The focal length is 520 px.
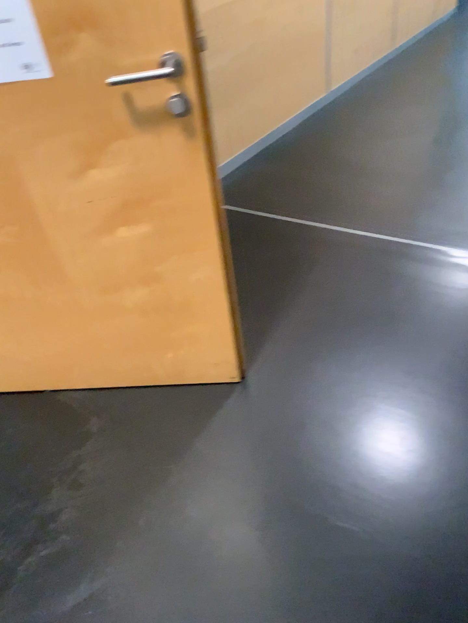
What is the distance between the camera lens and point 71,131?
48.3 inches

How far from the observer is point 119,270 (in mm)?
1493

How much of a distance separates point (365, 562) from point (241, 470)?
0.42 m

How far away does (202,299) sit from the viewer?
5.08 ft

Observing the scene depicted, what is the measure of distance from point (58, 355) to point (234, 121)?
1850mm

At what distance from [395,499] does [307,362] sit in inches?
21.9

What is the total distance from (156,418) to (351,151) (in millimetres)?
2266

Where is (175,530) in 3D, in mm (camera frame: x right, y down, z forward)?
(-156, 612, 1401)

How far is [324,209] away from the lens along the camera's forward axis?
2.63 meters

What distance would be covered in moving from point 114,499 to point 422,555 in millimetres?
839

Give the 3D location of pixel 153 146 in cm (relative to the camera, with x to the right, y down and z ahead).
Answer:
(-19, -38, 125)

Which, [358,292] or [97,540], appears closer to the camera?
[97,540]

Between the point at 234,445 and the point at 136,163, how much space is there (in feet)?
2.88

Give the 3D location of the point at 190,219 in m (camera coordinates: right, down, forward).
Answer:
(-0.11, -0.23, 1.38)

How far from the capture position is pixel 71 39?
3.60 ft

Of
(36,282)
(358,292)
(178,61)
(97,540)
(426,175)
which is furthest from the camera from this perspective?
(426,175)

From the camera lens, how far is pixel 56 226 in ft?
4.60

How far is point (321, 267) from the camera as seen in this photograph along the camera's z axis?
7.33 feet

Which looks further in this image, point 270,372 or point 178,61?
point 270,372

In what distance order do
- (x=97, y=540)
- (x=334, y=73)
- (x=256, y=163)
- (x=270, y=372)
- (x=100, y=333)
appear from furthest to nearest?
(x=334, y=73), (x=256, y=163), (x=270, y=372), (x=100, y=333), (x=97, y=540)

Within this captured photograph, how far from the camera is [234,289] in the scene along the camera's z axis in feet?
7.07

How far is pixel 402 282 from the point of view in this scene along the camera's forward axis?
210cm

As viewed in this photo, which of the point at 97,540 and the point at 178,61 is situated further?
the point at 97,540
